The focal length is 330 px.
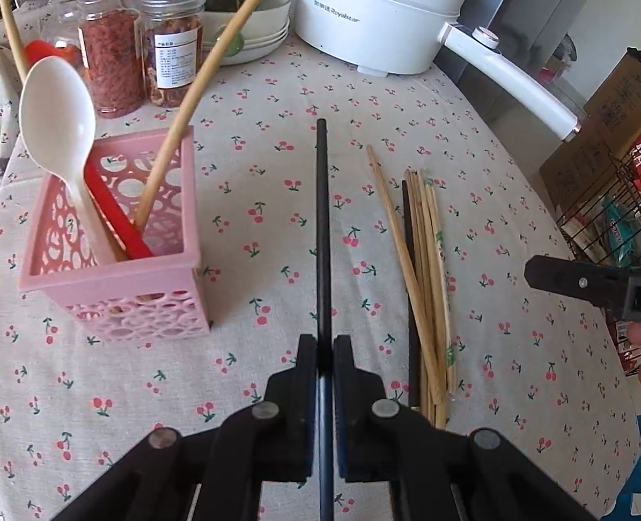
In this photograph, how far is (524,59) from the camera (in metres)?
0.67

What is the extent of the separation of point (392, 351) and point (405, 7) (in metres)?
0.35

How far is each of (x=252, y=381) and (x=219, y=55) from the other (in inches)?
6.80

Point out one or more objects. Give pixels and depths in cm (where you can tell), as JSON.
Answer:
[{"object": "pink perforated utensil holder", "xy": [123, 274], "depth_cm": 9.9}, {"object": "white spoon", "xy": [56, 107]}, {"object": "white electric pot", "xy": [375, 21], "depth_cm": 30.4}, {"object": "black chopstick", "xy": [322, 225], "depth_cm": 14.3}]

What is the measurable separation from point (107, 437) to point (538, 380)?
1.054ft

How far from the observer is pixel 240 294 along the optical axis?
0.21m

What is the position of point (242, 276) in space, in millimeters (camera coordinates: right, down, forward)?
(-52, 11, 216)

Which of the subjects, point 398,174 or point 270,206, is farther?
point 398,174

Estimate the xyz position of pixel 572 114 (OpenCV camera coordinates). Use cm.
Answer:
(31.1, -18.1, 28.9)

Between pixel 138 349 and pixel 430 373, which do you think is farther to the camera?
pixel 430 373

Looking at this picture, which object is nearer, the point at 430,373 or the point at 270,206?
the point at 430,373

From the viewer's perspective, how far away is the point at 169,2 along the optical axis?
0.18 meters

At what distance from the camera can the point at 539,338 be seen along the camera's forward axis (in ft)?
0.80

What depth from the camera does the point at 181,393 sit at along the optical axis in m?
0.17

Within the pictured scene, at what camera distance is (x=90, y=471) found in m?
0.13

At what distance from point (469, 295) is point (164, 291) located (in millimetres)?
224

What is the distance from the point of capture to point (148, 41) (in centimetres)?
20.8

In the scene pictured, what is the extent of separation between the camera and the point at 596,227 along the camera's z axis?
0.38 m
